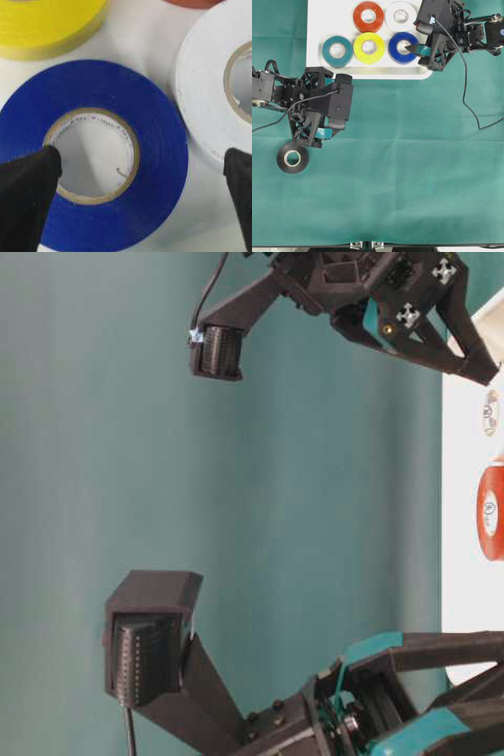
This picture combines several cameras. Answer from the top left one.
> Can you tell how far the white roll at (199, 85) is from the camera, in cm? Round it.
Roughly 22cm.
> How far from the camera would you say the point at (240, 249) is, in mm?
Roughly 213mm.
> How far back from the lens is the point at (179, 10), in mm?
Roughly 240mm.
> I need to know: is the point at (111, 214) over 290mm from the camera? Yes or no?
No.
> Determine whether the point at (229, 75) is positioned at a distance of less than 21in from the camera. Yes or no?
Yes.
